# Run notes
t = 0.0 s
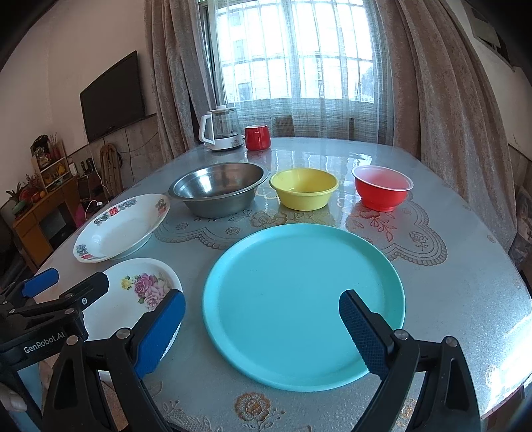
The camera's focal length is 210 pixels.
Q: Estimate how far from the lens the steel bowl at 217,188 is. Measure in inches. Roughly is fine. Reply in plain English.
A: By my estimate, the steel bowl at 217,188 is 16 in from the camera.
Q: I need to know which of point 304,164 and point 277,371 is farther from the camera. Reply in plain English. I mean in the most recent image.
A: When point 304,164 and point 277,371 are compared by camera distance, the farther is point 304,164.
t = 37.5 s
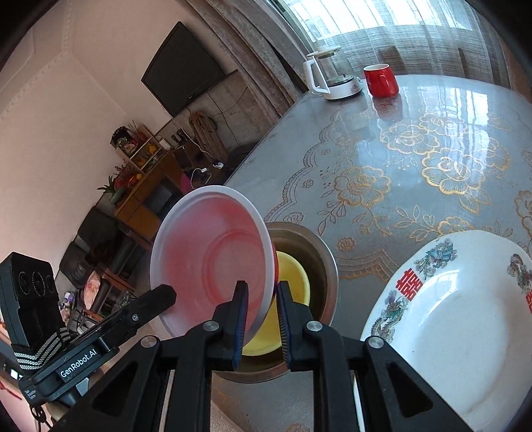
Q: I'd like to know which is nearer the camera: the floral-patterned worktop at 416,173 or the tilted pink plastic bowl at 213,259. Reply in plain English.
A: The floral-patterned worktop at 416,173 and the tilted pink plastic bowl at 213,259 differ in depth, and the closer of them is the tilted pink plastic bowl.
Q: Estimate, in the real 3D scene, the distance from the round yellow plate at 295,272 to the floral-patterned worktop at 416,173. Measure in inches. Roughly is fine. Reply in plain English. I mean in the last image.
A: Going straight from the round yellow plate at 295,272 to the floral-patterned worktop at 416,173 covers 9 in.
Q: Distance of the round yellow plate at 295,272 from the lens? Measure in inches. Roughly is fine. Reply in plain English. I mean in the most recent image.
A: The distance from the camera to the round yellow plate at 295,272 is 8 in.
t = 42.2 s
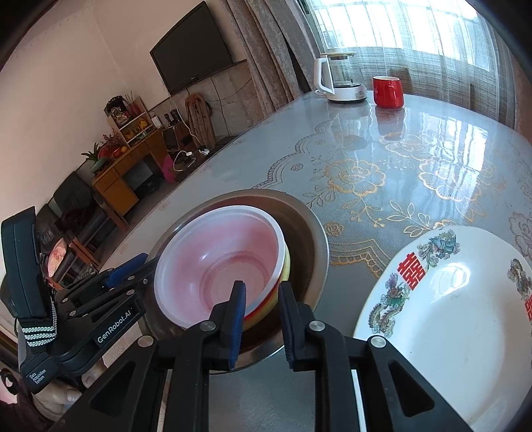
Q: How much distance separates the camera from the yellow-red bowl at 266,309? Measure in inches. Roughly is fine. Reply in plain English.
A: The camera is separated from the yellow-red bowl at 266,309 by 5 in.
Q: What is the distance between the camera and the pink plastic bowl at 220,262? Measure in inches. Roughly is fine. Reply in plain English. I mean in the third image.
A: The camera is separated from the pink plastic bowl at 220,262 by 8 in.
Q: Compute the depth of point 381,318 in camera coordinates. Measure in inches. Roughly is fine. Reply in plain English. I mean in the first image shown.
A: Measured from the camera, point 381,318 is 3 in away.
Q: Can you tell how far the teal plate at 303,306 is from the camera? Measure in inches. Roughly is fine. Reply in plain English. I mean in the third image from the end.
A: The estimated depth of the teal plate at 303,306 from the camera is 7 in.
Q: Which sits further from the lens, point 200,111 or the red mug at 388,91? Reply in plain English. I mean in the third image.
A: Of the two, the red mug at 388,91 and point 200,111, the farther is point 200,111.
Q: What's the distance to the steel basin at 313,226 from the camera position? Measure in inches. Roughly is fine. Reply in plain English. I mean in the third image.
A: Measured from the camera, the steel basin at 313,226 is 6 in away.
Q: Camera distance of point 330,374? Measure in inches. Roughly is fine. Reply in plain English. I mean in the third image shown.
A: The camera is separated from point 330,374 by 2 in.
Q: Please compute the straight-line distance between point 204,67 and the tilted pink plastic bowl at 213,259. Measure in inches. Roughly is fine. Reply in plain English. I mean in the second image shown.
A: In the real scene, point 204,67 and the tilted pink plastic bowl at 213,259 are separated by 61 in, point to point.
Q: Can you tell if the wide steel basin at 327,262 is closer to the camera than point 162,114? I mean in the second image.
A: yes
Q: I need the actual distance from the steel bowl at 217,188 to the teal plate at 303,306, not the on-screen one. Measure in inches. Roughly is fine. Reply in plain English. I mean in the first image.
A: The real-world distance between the steel bowl at 217,188 and the teal plate at 303,306 is approximately 12 in.
